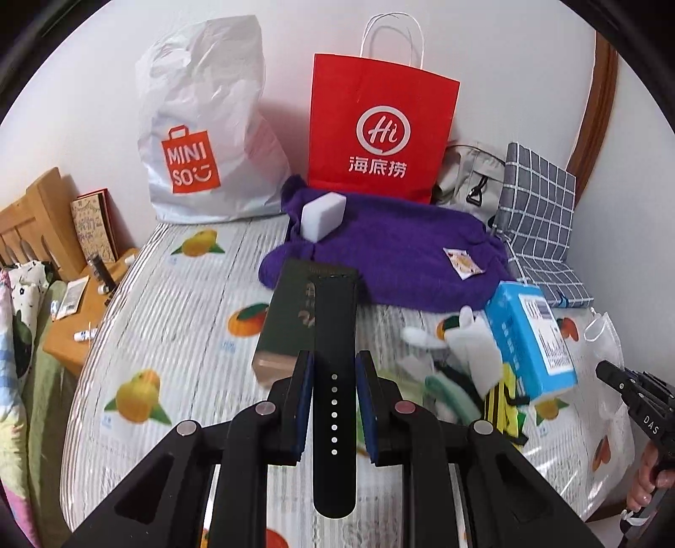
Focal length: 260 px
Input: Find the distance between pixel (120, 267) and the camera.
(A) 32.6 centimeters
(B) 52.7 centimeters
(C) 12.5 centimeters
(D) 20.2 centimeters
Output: (B)
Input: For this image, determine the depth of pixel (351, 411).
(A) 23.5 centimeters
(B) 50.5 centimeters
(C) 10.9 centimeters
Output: (C)
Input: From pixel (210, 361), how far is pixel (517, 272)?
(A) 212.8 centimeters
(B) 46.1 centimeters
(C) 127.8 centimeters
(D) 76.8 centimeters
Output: (B)
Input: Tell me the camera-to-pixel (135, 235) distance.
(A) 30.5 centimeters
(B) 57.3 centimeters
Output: (B)
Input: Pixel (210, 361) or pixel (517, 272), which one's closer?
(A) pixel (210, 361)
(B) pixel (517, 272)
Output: (A)
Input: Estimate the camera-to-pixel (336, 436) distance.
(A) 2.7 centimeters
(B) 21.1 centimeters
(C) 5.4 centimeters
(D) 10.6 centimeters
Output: (D)
